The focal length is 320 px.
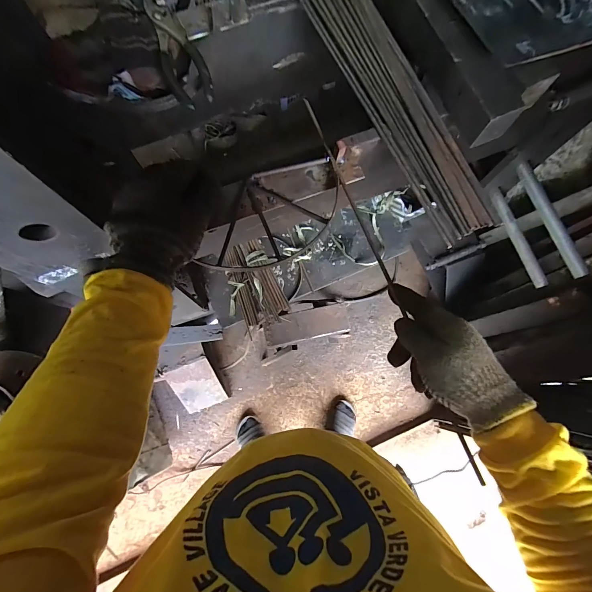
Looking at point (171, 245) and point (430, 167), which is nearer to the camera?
point (171, 245)

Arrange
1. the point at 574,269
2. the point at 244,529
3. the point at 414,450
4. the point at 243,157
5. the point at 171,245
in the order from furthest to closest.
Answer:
1. the point at 243,157
2. the point at 414,450
3. the point at 574,269
4. the point at 171,245
5. the point at 244,529

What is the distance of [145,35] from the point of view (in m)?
0.456

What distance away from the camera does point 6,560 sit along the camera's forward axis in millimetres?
161

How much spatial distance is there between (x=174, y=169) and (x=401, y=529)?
417 mm

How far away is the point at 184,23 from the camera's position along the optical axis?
1.548 feet

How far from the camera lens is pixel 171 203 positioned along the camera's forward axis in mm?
357

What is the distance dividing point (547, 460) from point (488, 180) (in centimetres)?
64.1

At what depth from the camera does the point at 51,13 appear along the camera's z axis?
5.015 feet

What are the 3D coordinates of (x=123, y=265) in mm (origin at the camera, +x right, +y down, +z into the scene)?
(-170, -28, 318)

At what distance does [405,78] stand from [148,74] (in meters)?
0.340

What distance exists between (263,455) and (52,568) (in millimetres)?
186

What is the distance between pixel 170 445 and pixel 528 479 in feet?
4.094

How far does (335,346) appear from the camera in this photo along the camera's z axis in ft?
4.319

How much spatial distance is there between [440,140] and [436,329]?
25.7 cm

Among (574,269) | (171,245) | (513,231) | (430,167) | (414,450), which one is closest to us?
(171,245)

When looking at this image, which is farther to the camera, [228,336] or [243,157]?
[243,157]

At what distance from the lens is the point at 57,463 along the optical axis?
0.208 metres

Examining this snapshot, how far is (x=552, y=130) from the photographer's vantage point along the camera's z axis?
1.971ft

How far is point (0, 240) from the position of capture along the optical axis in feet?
1.060

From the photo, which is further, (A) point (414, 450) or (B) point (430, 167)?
(A) point (414, 450)

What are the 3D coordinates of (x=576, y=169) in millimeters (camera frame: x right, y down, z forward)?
(763, -337, 905)

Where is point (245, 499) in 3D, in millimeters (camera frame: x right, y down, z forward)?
(-43, 176, 264)
